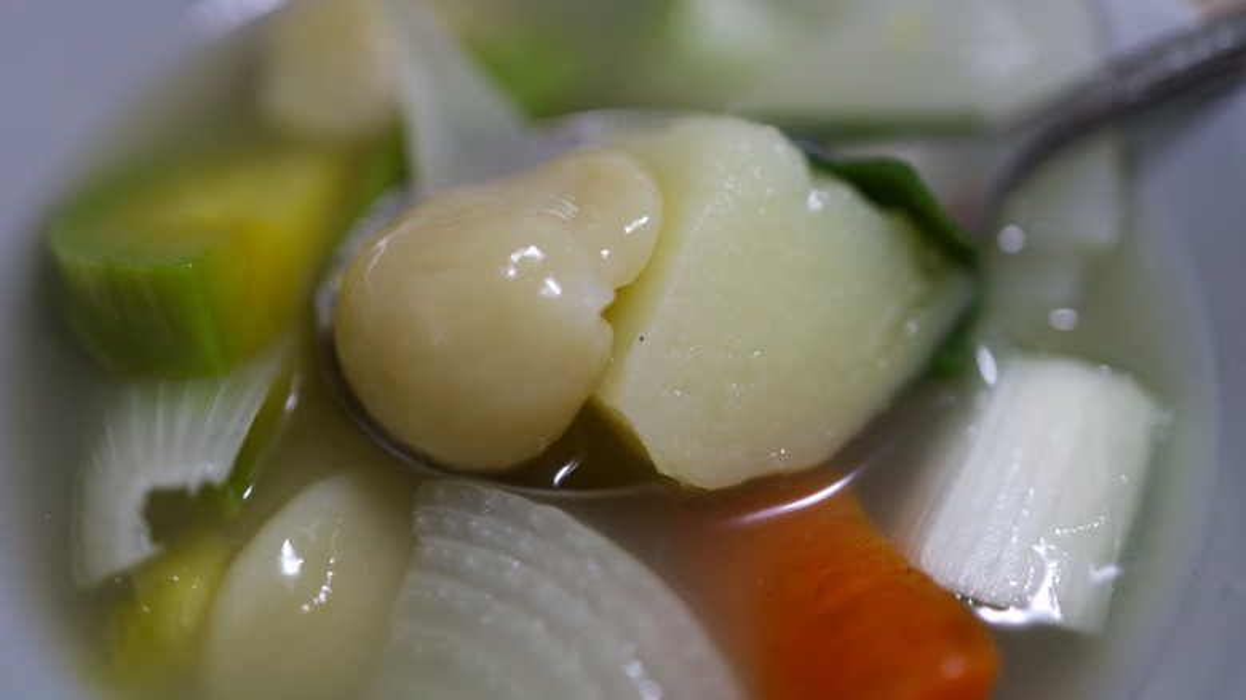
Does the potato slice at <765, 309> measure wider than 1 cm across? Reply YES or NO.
YES
